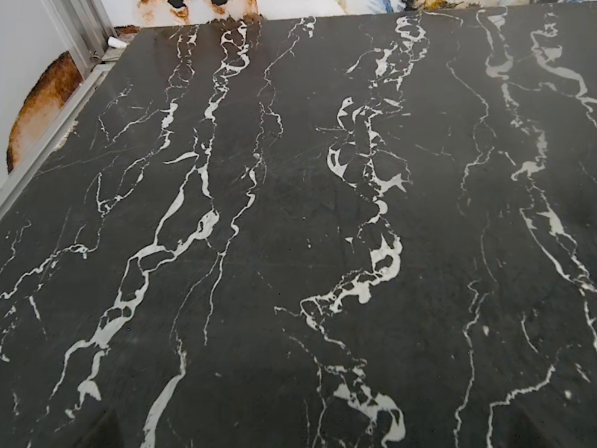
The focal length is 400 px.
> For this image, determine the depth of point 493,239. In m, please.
0.207m
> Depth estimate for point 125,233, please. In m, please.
0.245m
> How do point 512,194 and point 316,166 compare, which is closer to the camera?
point 512,194
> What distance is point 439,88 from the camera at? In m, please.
0.289m
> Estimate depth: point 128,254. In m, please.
0.235m
